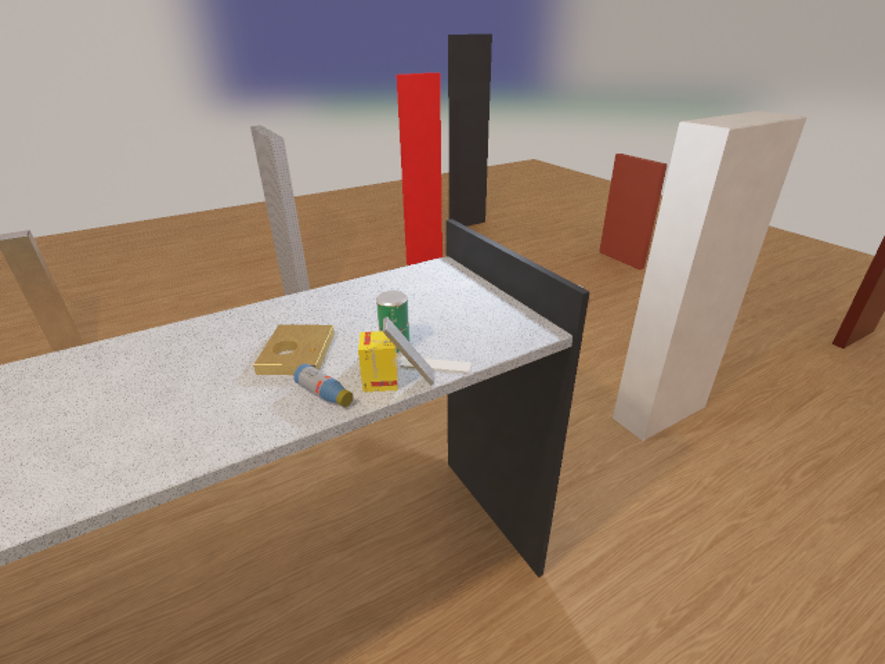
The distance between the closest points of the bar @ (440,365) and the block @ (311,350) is 166mm.
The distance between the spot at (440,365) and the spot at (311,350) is 275mm.
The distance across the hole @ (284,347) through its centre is 53mm.
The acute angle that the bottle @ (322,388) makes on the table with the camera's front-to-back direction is 51°.
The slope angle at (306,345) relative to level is 1°.
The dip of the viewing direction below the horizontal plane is 32°.
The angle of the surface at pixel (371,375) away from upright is 0°.
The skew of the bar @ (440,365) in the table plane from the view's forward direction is 80°.
